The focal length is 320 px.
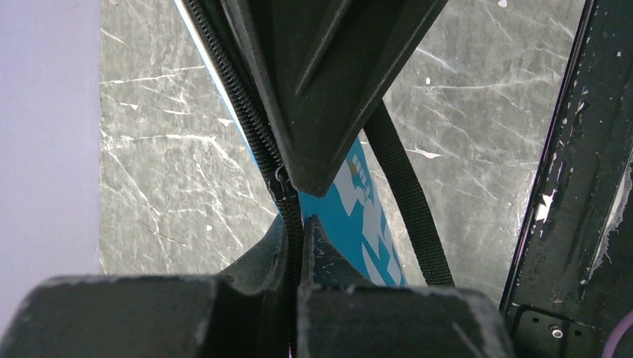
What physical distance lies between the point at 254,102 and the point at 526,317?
0.416 meters

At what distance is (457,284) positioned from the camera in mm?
399

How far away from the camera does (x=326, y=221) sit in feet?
0.506

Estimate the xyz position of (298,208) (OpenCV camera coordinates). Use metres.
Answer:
(-0.006, 0.010, 0.120)

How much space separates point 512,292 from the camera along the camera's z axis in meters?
0.378

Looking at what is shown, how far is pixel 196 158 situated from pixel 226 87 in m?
0.451

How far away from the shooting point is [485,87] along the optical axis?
0.360 m

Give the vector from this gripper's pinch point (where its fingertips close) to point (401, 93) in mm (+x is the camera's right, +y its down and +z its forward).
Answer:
(111, -125, 245)

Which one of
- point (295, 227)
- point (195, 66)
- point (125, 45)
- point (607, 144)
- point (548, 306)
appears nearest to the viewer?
point (295, 227)

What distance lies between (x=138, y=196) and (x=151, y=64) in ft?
0.771

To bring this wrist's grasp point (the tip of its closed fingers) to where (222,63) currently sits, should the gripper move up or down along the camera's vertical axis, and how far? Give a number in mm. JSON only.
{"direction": "up", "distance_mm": 56}

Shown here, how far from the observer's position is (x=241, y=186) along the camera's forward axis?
50.0cm

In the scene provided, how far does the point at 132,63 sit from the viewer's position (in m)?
0.551

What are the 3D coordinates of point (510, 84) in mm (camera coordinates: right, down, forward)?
(214, -106, 351)

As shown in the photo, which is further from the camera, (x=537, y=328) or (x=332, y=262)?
(x=537, y=328)

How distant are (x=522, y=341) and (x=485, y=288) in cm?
6.9

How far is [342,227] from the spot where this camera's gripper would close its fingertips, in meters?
0.031

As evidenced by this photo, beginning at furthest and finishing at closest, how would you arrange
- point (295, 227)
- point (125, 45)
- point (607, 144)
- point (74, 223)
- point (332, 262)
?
1. point (74, 223)
2. point (125, 45)
3. point (607, 144)
4. point (295, 227)
5. point (332, 262)

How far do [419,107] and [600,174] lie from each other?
0.650ft

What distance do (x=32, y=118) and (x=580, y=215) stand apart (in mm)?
768

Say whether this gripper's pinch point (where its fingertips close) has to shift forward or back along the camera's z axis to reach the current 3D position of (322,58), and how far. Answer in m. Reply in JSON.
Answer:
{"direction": "back", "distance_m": 0.054}

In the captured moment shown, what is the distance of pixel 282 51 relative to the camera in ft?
0.306

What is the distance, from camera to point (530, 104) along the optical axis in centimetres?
34.6

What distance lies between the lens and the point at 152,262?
23.55 inches

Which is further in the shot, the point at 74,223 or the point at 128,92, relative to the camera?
the point at 74,223

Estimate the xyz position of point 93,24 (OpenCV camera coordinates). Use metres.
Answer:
(-0.391, -0.275, 0.560)

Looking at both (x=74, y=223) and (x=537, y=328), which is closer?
(x=537, y=328)
